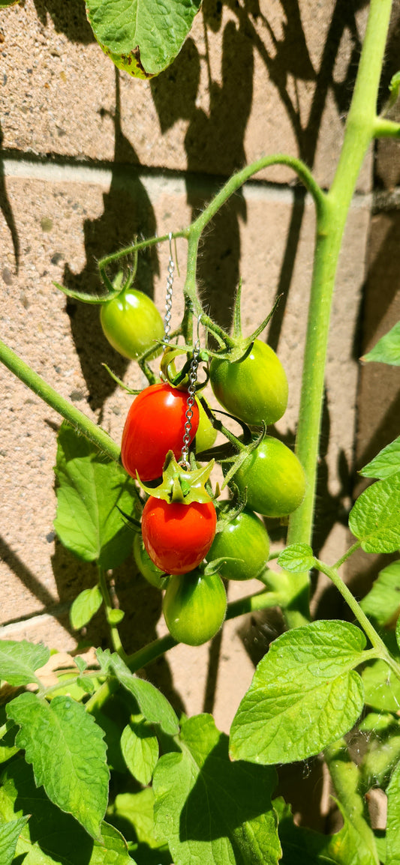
I need the width of the red tomato at (155, 430). [millimetres] 26
open gripper how much for the green tomato at (251, 385)? [millimetres] 29
distance camera the silver chain at (190, 405)
[millimetres] 323
Along its longest axis, how long is the red tomato at (155, 430)? [millimetres] 37
Please report the distance between the lens and the green leaf at (64, 755). [millimetres] 329
